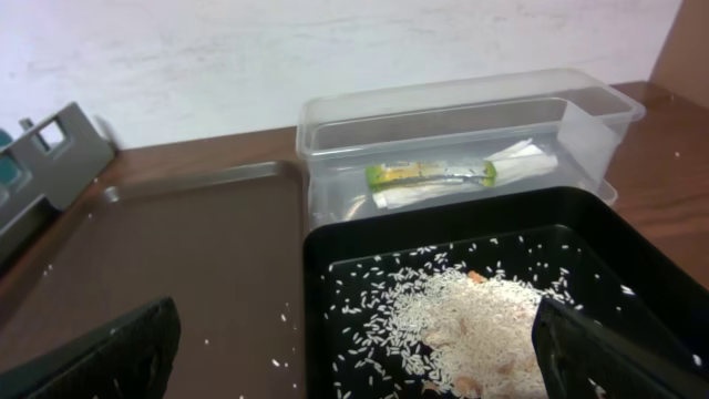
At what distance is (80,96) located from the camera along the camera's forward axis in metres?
0.546

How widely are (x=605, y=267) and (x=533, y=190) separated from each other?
0.291ft

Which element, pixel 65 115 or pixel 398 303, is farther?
pixel 65 115

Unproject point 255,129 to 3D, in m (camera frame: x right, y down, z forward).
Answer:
(-0.160, -0.115, 0.600)

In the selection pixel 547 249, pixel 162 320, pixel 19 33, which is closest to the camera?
pixel 162 320

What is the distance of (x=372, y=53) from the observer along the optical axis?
0.543 m

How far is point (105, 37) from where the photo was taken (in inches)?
19.78

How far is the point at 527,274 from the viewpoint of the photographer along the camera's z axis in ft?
1.003

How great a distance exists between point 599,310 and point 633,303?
2.8 cm

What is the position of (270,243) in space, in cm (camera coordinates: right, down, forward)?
(-8.3, 4.7, 37.2)

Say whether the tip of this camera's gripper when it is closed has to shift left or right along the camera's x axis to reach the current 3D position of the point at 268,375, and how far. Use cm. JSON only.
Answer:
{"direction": "left", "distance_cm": 5.9}

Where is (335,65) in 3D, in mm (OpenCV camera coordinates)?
(-25, -203, 550)

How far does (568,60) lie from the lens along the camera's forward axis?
1.874 feet

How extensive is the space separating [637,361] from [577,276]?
0.277 m

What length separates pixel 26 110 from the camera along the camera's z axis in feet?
1.807

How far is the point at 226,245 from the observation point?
14.91 inches

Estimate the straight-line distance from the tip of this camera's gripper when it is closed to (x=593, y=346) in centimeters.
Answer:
5.4

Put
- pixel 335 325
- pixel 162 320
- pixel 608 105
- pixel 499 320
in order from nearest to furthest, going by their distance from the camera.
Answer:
pixel 162 320
pixel 499 320
pixel 335 325
pixel 608 105

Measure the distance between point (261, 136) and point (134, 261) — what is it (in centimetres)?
27.9

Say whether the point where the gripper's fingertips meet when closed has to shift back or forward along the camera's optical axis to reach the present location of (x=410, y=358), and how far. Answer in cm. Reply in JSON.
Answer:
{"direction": "forward", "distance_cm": 16.2}

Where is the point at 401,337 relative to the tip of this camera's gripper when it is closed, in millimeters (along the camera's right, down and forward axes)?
(38, 70, 176)

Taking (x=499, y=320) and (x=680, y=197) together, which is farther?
(x=680, y=197)

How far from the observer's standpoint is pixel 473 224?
0.341 metres

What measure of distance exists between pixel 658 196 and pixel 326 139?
364 mm

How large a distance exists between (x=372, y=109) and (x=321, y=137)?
0.227 feet

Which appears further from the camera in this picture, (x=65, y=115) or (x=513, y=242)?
(x=65, y=115)

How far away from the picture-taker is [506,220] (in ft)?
1.128
